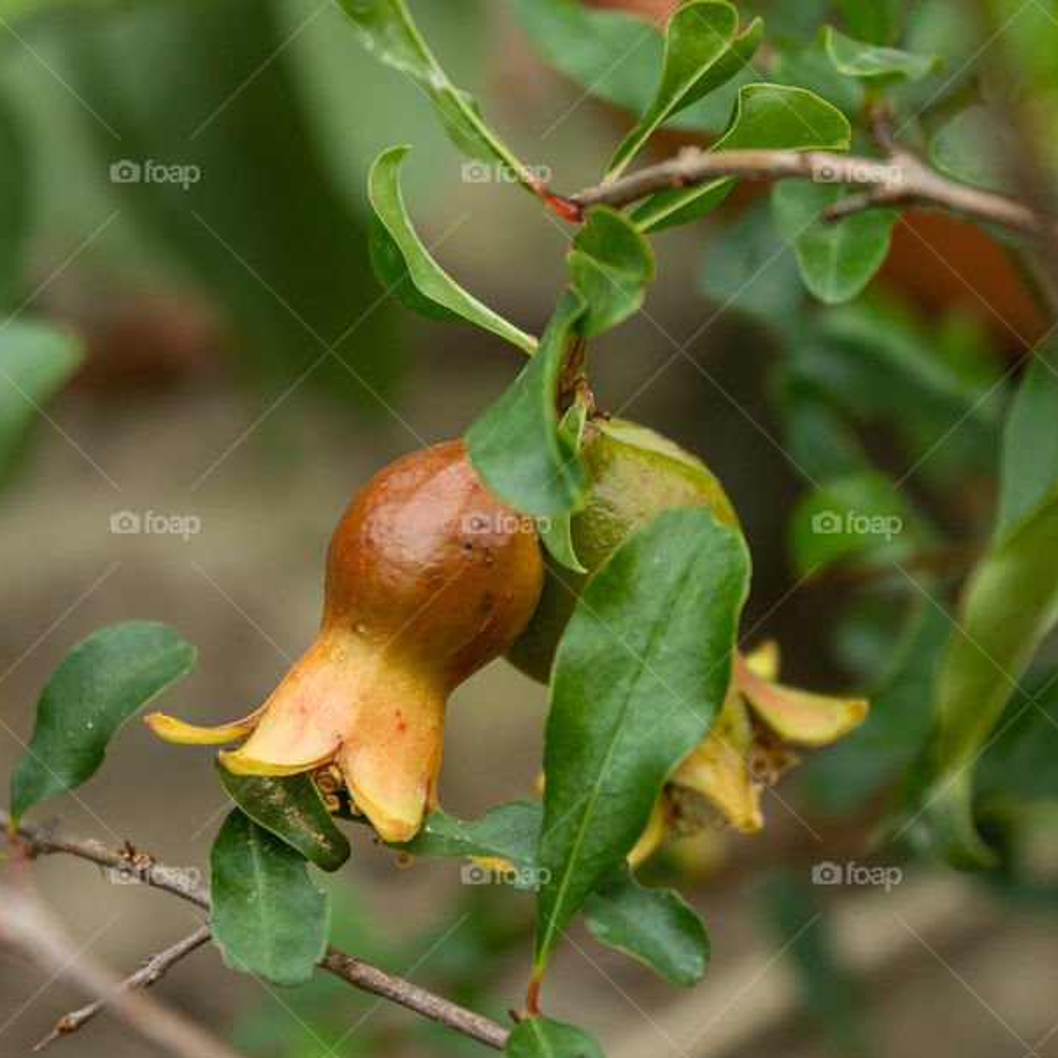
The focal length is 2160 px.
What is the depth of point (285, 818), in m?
0.261
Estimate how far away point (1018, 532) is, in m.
0.305
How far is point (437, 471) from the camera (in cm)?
26.5
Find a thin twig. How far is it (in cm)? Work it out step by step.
Location: (132, 983)
Edges: (34, 1048), (209, 932)
Span in pixels = sqrt((209 - 34)^2 + (1048 - 932)^2) = 210 px
Actual span ≈ 2.5 cm
Distance = focal length * actual span / span in pixels = 2160 * 2.5 / 210 = 25.7 cm
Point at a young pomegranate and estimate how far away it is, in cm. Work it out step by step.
Location: (393, 641)
Edges: (316, 778), (481, 483)
Span in pixels = sqrt((481 - 316)^2 + (778 - 483)^2) = 338 px
Actual span ≈ 4.1 cm
Distance = focal length * actual span / span in pixels = 2160 * 4.1 / 338 = 26.2 cm
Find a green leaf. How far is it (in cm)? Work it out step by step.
Location: (632, 697)
Edges: (537, 967), (702, 507)
Span in pixels = sqrt((702 - 537)^2 + (967 - 507)^2) = 489 px
Actual span ≈ 5.9 cm
Distance = focal length * actual span / span in pixels = 2160 * 5.9 / 489 = 26.1 cm
